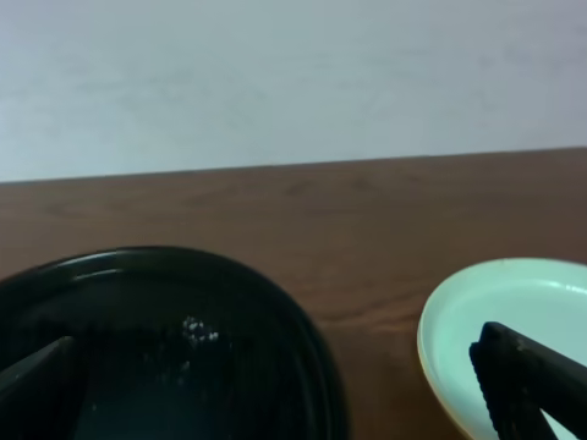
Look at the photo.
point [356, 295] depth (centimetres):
36.2
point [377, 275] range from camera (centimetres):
38.6
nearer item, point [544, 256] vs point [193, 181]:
point [544, 256]
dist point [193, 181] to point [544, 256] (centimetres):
44.5
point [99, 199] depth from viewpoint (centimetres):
54.1
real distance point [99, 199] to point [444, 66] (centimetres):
52.0
